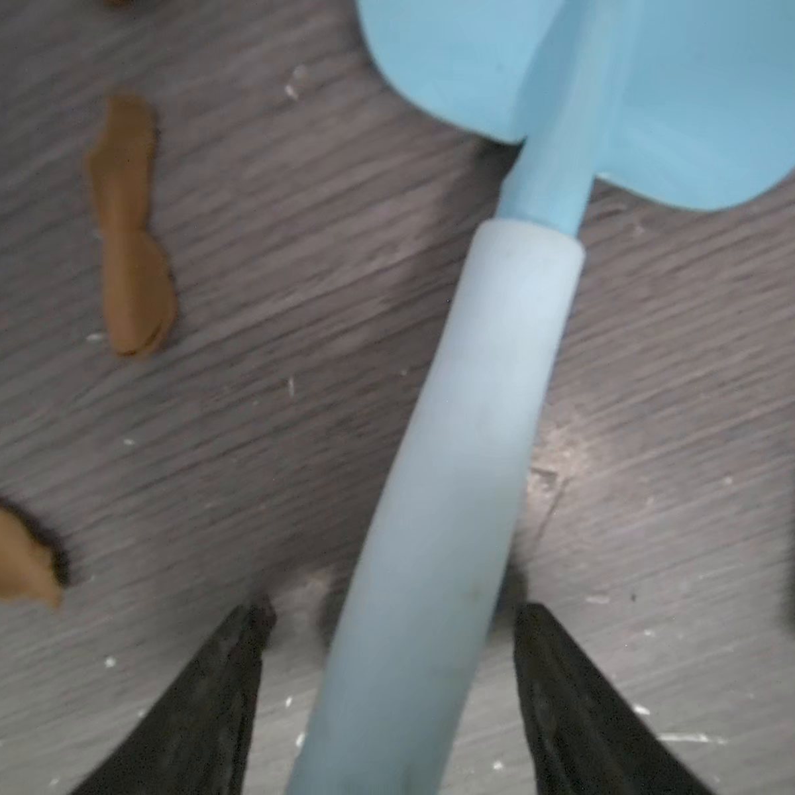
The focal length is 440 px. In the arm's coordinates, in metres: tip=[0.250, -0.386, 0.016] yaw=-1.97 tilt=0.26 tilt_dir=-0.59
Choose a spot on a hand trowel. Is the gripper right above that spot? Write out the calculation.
Hand trowel: pixel (680, 101)
Going straight down, the gripper lands at: (381, 634)
Error right in the picture ≈ 0.045 m
Error up in the picture ≈ 0.094 m
Picture right, in the arm's axes = (cos(yaw), sin(yaw)) = (cos(-1.97), sin(-1.97)) = (-0.389, -0.921)
Picture up, in the arm's axes = (-sin(yaw), cos(yaw)) = (0.921, -0.389)
Move = error right × picture right + error up × picture up = 0.045 × (-0.389, -0.921) + 0.094 × (0.921, -0.389) = (0.069, -0.078) m
Target = tip + move = (0.250, -0.386) + (0.069, -0.078) = (0.319, -0.464) m
Distance to move = √(0.069² + (-0.078)²) = 0.104 m
Lined up (within 0.02 m)? 0.104 ≥ 0.02, so no
